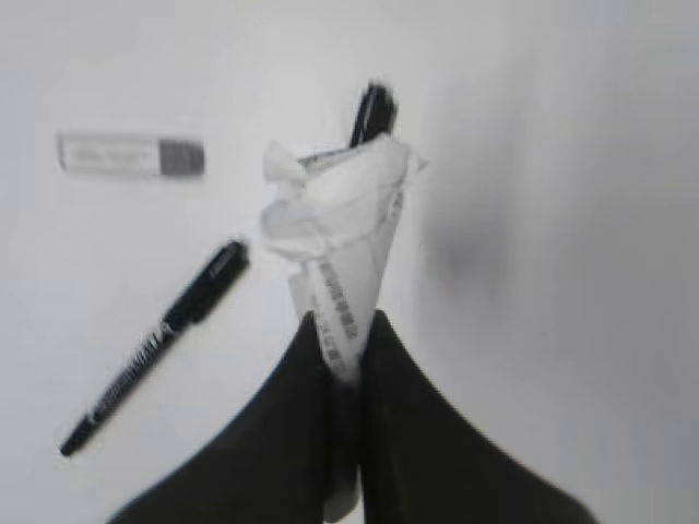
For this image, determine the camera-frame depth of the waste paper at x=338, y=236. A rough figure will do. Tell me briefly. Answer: Its depth is about 10 cm.
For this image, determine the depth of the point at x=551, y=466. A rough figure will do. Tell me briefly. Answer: Its depth is about 24 cm.
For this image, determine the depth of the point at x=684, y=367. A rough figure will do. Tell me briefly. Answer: Its depth is about 22 cm.
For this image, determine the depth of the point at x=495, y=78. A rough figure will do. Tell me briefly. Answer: Its depth is about 21 cm.
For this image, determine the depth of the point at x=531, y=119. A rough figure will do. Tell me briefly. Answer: Its depth is about 21 cm.
